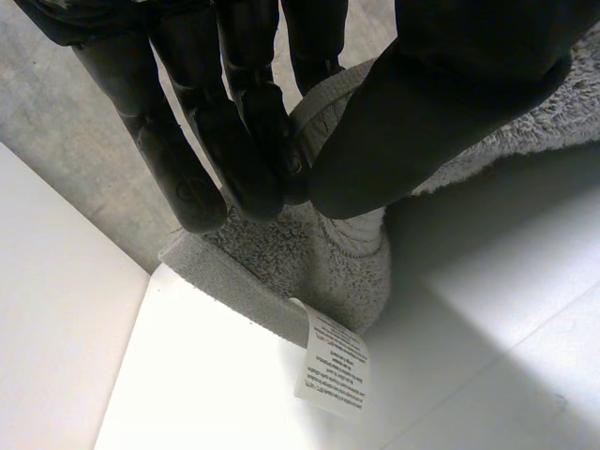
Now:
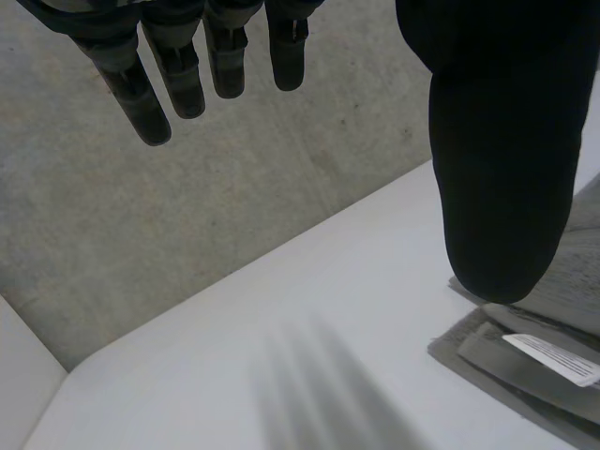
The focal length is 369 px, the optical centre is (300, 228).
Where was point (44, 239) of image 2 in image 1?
[96, 141]
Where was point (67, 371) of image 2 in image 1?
[150, 274]
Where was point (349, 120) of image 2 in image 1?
out of view
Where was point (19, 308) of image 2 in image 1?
[89, 217]
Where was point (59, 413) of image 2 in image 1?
[156, 301]
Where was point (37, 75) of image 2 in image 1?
out of view
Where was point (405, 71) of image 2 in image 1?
out of view
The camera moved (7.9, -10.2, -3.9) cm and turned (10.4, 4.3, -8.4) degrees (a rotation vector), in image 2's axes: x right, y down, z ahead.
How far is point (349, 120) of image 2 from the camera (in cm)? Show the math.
In image 1: out of view, so can't triangulate
Depth ≈ 70.6 cm
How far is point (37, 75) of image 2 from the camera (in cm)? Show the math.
In image 1: out of view, so can't triangulate
Depth ≈ 56.4 cm
